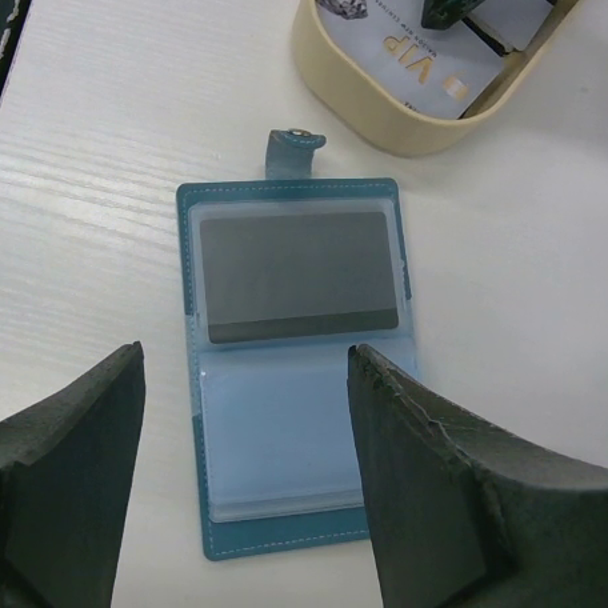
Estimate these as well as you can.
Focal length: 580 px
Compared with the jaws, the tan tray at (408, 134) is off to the right.
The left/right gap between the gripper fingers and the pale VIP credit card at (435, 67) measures 9 centimetres right.
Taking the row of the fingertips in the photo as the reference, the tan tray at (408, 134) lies above it.
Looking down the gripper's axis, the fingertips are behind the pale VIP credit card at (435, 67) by 17 centimetres.
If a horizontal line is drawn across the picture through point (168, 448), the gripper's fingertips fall above it.
